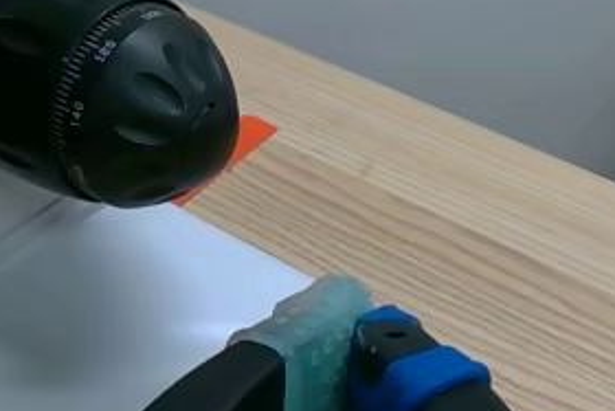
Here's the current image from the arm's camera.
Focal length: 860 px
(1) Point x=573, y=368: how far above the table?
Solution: It's 0.0 cm up.
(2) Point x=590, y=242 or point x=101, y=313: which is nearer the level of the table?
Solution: Point x=590, y=242 is lower.
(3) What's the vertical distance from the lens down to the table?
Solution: The camera is at 24.6 cm.
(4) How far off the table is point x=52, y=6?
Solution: Its height is 14.9 cm.
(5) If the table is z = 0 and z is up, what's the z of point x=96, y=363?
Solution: Its height is 5.5 cm.
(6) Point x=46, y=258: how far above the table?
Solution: Its height is 6.7 cm.
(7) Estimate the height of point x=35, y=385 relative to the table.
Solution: It's 5.7 cm up.
